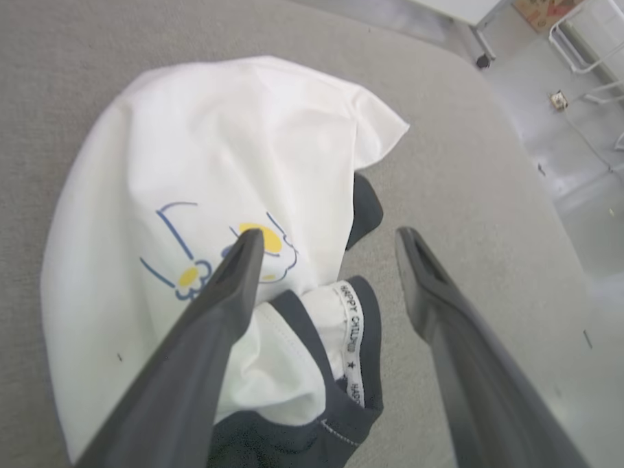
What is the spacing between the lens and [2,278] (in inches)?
6.21

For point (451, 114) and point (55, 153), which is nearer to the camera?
point (55, 153)

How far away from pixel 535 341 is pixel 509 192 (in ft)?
0.72

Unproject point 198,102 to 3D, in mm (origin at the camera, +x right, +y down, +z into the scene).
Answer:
(-67, -78, 195)

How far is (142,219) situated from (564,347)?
20.64 inches

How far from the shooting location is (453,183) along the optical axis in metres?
0.41

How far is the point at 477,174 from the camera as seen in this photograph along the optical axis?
1.517 feet

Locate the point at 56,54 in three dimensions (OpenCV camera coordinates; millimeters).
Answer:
(-166, -117, 207)

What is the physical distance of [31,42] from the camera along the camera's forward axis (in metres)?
0.20

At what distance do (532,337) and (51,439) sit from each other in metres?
0.46

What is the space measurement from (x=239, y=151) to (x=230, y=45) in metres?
0.16

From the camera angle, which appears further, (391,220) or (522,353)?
(522,353)

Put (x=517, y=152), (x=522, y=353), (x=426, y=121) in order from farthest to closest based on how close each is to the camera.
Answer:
1. (x=517, y=152)
2. (x=426, y=121)
3. (x=522, y=353)

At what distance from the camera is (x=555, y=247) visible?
51.4 centimetres

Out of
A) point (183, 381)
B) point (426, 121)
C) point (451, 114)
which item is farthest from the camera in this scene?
point (451, 114)

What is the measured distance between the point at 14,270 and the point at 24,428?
73mm

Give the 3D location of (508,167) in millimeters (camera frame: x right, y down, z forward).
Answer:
(320, -109, 531)

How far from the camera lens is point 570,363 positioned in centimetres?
43.1

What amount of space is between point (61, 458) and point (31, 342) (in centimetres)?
5.5

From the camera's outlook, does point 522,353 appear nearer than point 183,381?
No

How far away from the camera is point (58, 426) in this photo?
15.1 centimetres

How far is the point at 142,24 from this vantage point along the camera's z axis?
253 millimetres

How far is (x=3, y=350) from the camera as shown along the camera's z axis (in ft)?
0.50
